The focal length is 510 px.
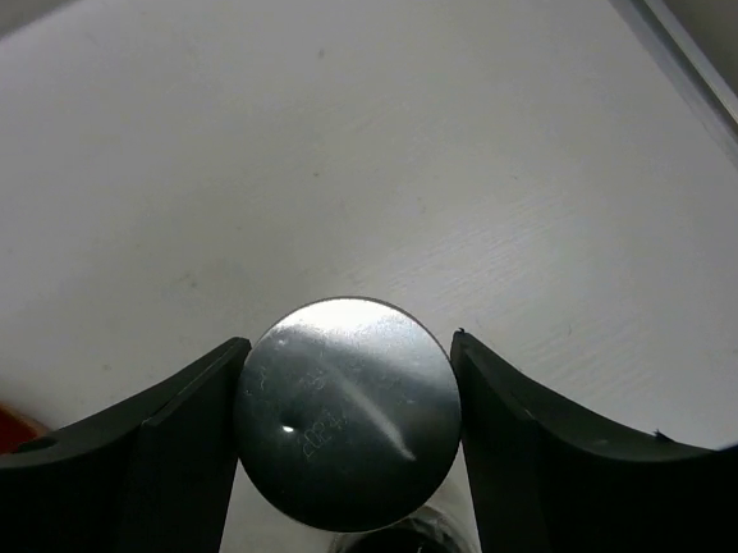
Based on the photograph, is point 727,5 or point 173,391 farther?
point 727,5

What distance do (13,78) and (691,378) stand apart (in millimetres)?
485

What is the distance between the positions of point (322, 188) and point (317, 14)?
128mm

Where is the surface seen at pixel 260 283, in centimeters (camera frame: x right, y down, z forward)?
(-6.7, 0.4, 31.1)

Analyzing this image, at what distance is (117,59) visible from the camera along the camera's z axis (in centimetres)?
35.3

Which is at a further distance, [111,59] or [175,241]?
[111,59]

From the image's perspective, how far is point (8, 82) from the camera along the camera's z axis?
0.36 metres

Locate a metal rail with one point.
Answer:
(711,86)

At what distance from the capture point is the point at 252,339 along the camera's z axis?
0.30 m

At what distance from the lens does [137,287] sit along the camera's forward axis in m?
0.32

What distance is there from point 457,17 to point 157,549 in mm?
349

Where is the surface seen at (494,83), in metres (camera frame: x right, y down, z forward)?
(0.081, -0.124, 0.325)

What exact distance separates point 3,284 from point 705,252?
1.441 ft

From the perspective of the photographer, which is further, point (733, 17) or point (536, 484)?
point (733, 17)

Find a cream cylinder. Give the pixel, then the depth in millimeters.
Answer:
(347, 412), 110 millimeters

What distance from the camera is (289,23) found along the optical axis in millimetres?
347

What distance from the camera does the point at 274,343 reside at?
117 mm

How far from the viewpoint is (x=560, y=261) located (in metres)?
0.30

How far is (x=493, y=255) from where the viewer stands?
0.30m
